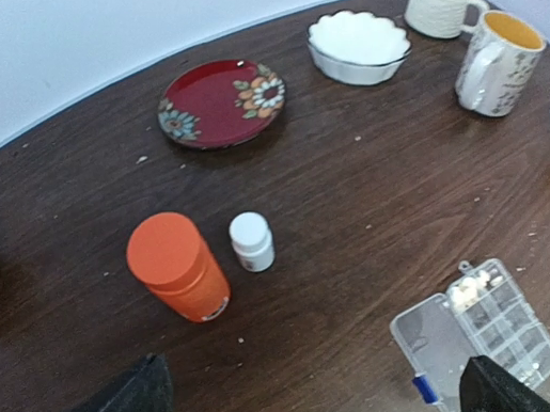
**Drawing a vertical line through the cream mug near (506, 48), how many of the orange bottle near (171, 258) and the cream mug lie strictly to its left in the picture: none or one?**
One

**Pulled directly away from the camera, would the orange bottle near (171, 258) lead the way ahead of the cream mug?**
No

**If this camera image were flipped horizontally once, which side of the cream mug would the orange bottle near (171, 258) be on: left or right?**
Right

**Plotting raw top-origin pixel (x, y) centers on a standard y-up chart, which point sits nearer the chart's top, the cream mug or the orange bottle near (171, 258)?**
The orange bottle

